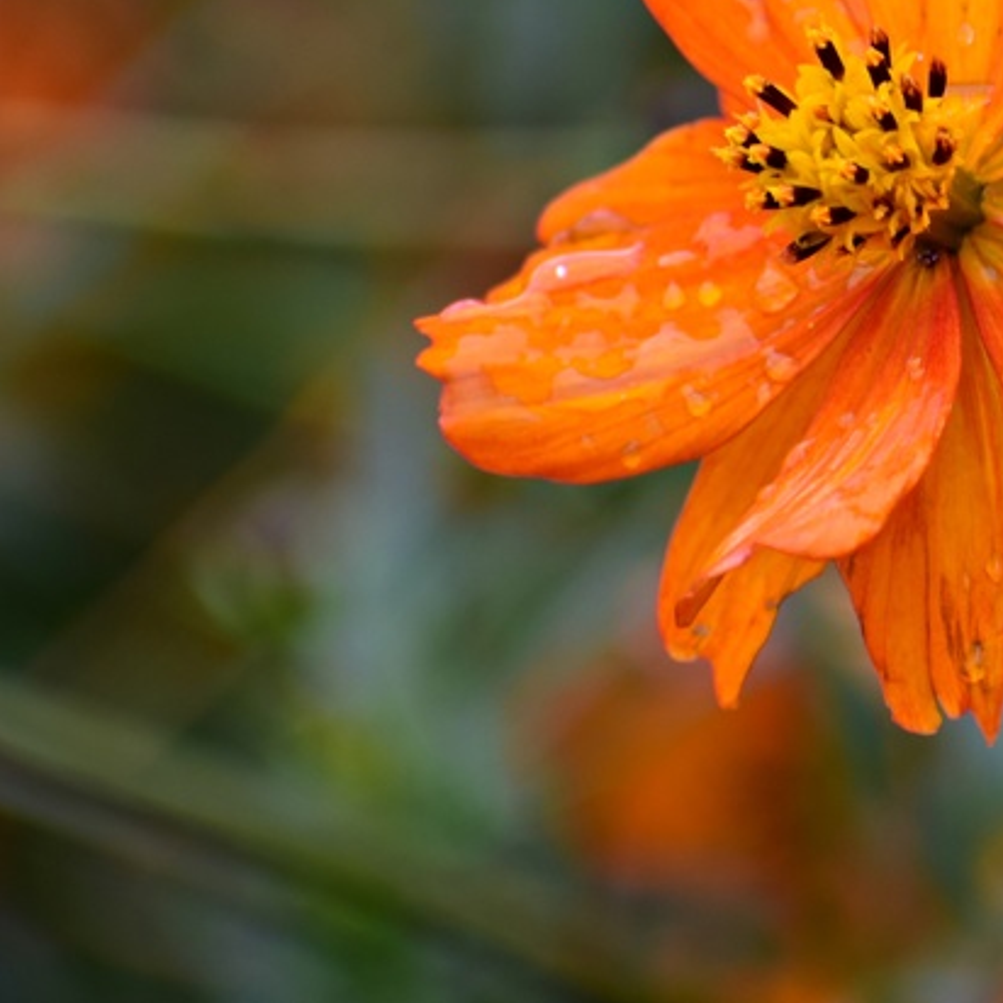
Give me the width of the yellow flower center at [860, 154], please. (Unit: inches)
Roughly 0.6 inches
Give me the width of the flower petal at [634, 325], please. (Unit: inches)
Roughly 0.6 inches
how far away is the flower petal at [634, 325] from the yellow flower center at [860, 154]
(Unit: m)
Roughly 0.017 meters
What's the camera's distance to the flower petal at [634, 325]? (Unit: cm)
Roughly 18.6 centimeters
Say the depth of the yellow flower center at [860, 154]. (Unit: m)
Roughly 0.193 meters
